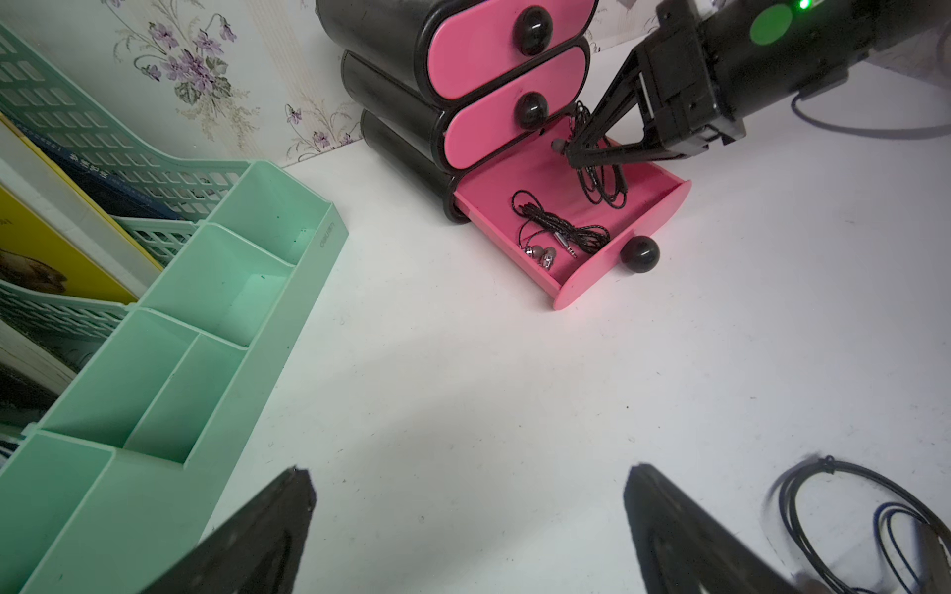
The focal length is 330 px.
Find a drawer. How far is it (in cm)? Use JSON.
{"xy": [463, 132], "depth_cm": 28.6}
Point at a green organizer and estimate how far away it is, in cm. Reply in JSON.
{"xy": [114, 479], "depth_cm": 17.9}
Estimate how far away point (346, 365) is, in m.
0.291
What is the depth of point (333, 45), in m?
0.440
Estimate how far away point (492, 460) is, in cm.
23.7
